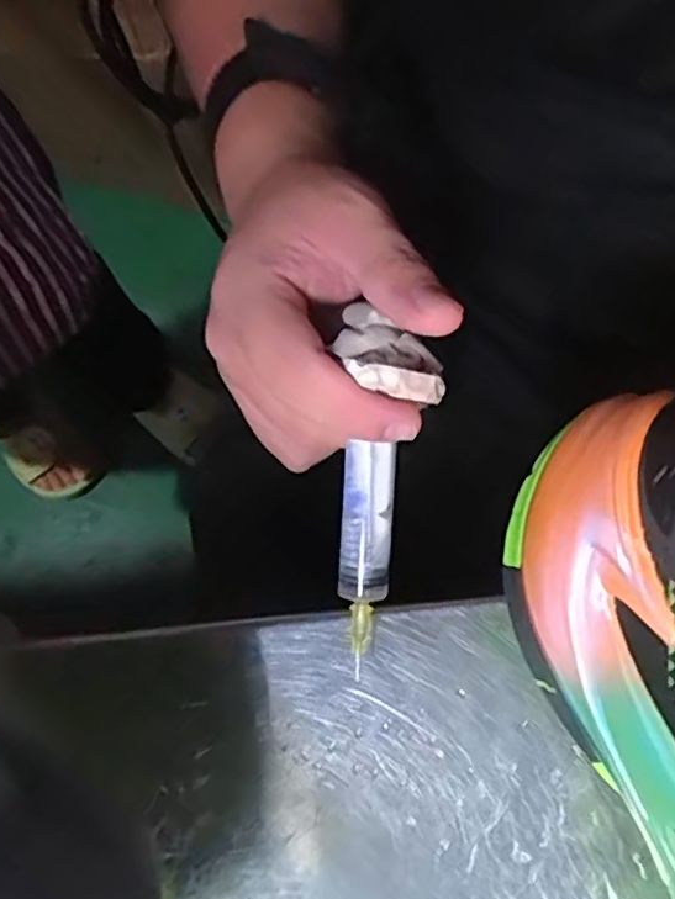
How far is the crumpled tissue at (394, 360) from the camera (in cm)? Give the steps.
Edges: (342, 317), (445, 392)
True size ~ 3.9 cm
Apparent size = sqrt((445 - 342)**2 + (392 - 317)**2) = 127 px
Focal length ~ 710 px
Distance from the camera = focal length * true size / apparent size = 710 * 3.9 / 127 = 21.8 cm
